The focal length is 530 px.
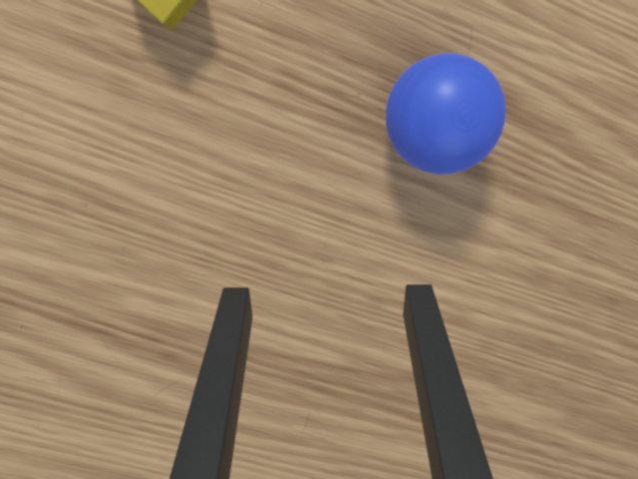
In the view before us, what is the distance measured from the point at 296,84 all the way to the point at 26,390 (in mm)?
223

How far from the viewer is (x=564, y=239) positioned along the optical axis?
1.013 feet

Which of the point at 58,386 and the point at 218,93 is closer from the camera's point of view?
the point at 218,93

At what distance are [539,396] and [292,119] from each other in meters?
0.231

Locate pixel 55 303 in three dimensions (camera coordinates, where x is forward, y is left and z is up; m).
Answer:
(0.285, 0.141, -0.034)

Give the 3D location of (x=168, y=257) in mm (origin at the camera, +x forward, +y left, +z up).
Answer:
(286, 81, -10)

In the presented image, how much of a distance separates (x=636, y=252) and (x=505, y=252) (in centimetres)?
8.3

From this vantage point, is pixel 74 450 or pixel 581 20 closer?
pixel 581 20

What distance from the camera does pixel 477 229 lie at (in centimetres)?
30.1

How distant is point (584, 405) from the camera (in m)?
0.338

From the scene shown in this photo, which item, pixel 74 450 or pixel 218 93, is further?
pixel 74 450

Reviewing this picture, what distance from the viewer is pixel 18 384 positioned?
294mm

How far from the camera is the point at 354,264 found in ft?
0.979

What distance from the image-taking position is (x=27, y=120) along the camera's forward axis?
0.860 feet

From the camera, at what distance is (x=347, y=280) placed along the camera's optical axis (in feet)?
0.985

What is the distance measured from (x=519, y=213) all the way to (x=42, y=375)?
0.283 meters

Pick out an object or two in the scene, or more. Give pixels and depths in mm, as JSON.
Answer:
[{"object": "ball", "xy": [446, 114], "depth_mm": 228}]

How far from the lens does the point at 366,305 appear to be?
12.01 inches
